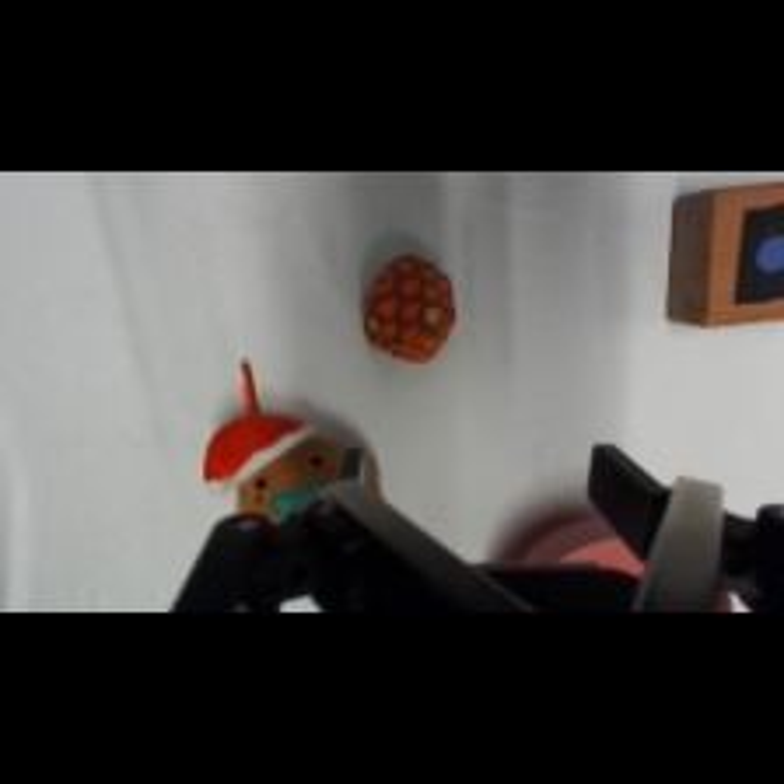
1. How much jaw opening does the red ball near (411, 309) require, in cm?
5.7 centimetres wide.
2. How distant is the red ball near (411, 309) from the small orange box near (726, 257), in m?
Roughly 0.212 metres in a straight line.
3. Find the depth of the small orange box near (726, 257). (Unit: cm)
The small orange box near (726, 257) sits about 27.7 centimetres away.
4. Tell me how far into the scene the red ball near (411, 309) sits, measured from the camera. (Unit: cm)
I'd estimate 25.9 centimetres.
